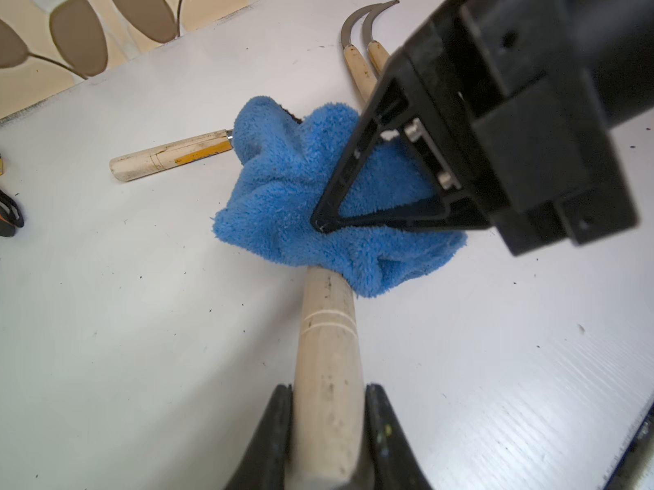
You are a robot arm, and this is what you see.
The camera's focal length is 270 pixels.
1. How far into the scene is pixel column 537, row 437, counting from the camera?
169 mm.
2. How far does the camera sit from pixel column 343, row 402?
77 mm.
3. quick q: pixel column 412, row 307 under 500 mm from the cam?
Yes.
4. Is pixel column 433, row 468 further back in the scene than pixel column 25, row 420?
No.
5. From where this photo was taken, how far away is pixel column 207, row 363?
209 mm.
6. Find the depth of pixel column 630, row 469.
158 mm.
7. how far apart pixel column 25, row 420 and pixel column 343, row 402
271 mm.
